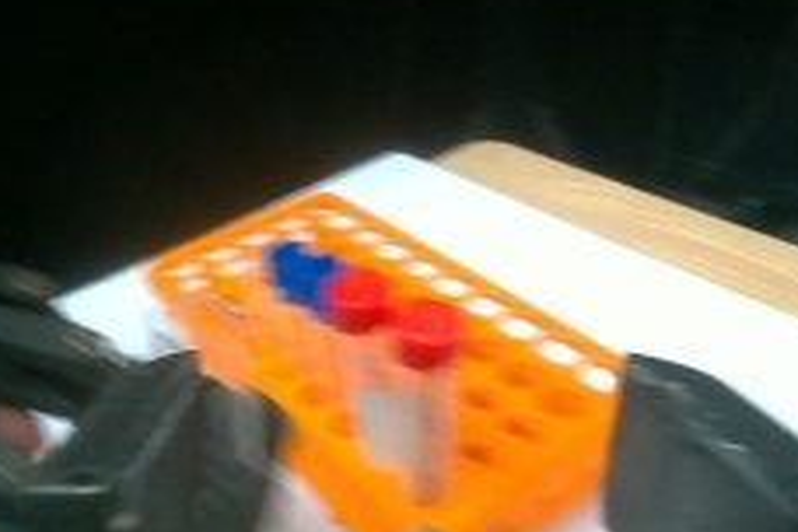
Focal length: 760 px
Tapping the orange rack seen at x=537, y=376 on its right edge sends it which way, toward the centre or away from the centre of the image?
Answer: Toward the centre
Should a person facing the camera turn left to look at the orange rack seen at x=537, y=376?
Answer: Yes
